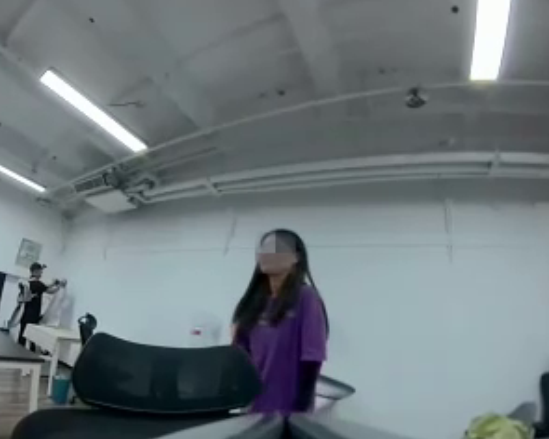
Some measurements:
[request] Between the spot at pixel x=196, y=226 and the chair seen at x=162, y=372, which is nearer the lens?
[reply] chair seen at x=162, y=372
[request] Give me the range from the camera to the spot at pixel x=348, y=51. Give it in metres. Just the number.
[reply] 2.72
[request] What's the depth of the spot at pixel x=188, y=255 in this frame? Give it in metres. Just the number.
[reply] 3.73
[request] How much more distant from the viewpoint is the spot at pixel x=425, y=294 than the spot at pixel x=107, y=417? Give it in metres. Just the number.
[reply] 2.04
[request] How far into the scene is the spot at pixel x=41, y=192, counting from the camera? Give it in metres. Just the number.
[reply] 4.70
